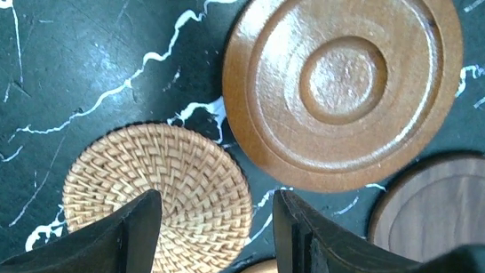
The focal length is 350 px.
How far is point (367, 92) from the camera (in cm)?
16.3
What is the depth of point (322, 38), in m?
0.149
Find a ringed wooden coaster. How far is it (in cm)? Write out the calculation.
Position in the image: (344, 57)
Endpoints: (226, 51), (456, 86)
Size in pixels = √((456 - 226)² + (86 - 51)²) = 233 px
True size ≈ 10.7 cm
Depth = focal length · true size / size in pixels = 350 · 10.7 / 233 = 16.1 cm
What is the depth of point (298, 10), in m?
0.143
